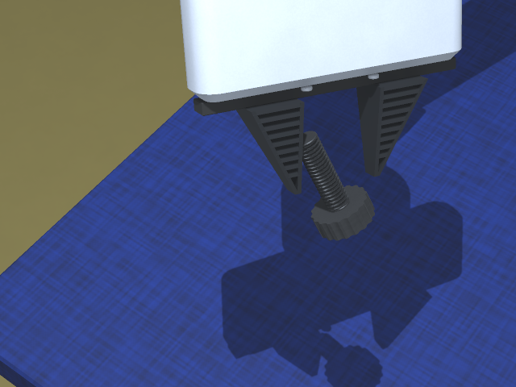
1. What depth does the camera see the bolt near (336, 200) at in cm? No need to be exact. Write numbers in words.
Forty-nine centimetres.
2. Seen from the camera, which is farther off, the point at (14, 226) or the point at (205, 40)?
The point at (14, 226).
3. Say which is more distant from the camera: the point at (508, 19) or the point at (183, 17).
The point at (508, 19).
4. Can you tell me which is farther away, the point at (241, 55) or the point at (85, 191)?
The point at (85, 191).
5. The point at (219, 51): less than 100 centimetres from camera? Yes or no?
Yes.
